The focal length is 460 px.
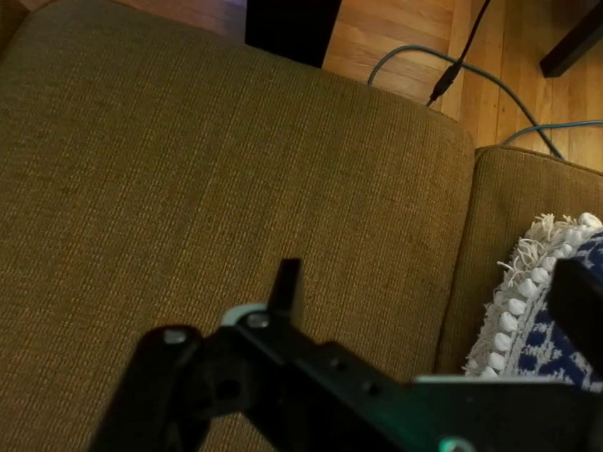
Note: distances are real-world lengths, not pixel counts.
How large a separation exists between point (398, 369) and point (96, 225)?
0.33 metres

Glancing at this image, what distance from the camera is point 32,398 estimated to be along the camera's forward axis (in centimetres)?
41.6

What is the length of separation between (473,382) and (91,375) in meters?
0.41

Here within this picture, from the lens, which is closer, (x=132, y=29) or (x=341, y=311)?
(x=341, y=311)

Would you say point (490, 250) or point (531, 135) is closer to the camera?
point (490, 250)

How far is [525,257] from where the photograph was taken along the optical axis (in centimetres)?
45.8

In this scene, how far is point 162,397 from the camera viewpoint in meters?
0.09

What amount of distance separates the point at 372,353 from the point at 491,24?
1147 millimetres

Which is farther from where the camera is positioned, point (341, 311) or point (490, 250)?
point (490, 250)

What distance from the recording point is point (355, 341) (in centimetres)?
46.7

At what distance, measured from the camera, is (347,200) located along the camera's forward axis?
50.1cm

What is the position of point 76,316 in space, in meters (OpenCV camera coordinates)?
(-0.204, 0.082, 0.437)

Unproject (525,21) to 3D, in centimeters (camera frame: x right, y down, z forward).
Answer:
(63.9, -58.4, 127.3)

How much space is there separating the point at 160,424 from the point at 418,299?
0.44m

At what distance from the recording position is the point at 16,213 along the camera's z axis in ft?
1.50

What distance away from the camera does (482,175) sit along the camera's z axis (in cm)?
55.2

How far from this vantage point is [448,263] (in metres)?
0.51

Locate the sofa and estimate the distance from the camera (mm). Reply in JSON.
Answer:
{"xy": [215, 188], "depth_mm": 484}
